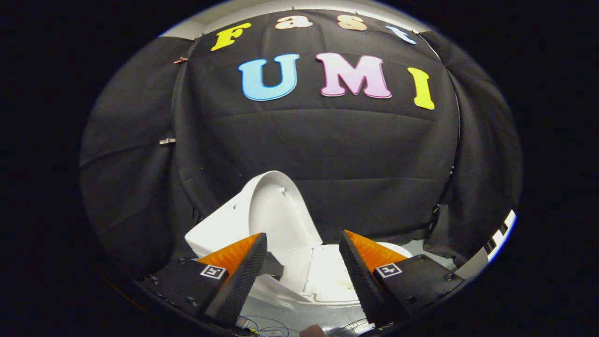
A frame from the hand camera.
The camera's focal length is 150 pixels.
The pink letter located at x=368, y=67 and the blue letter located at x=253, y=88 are 59 centimeters apart.
